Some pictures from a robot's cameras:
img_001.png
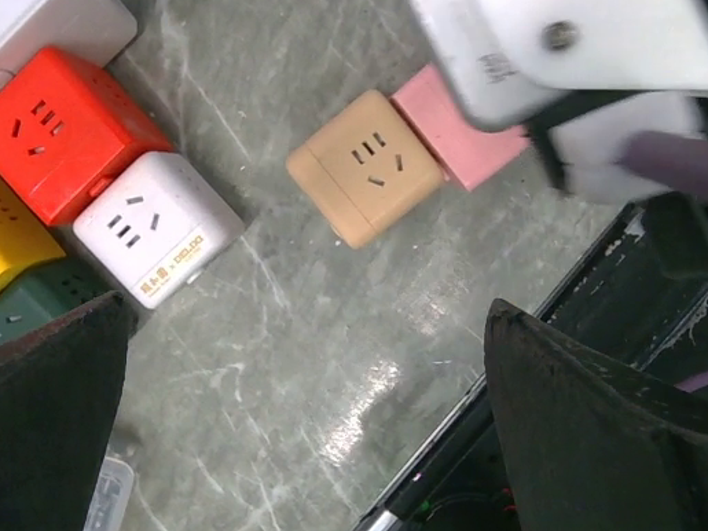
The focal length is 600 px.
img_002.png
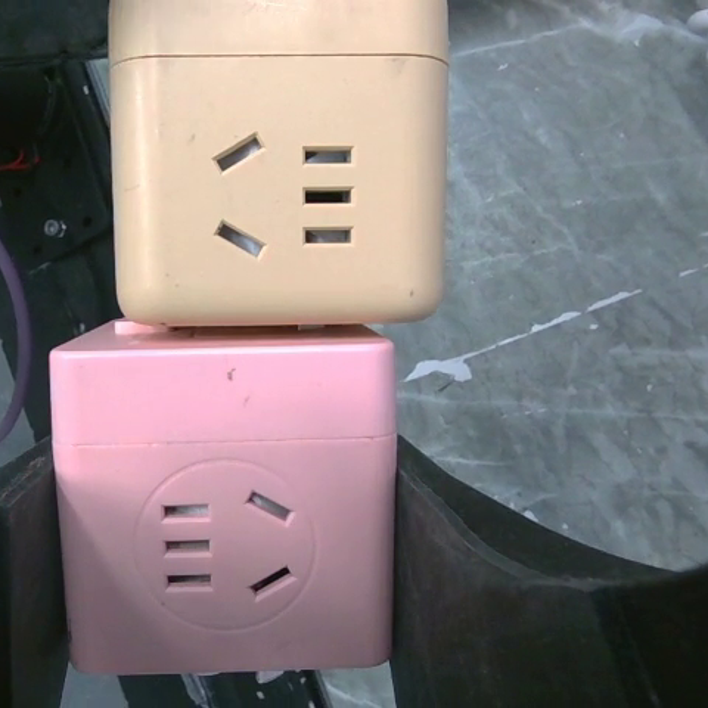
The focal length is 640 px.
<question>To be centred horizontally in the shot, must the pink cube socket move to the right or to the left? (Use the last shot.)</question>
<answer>Right</answer>
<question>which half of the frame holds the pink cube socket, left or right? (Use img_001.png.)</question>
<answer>Right</answer>
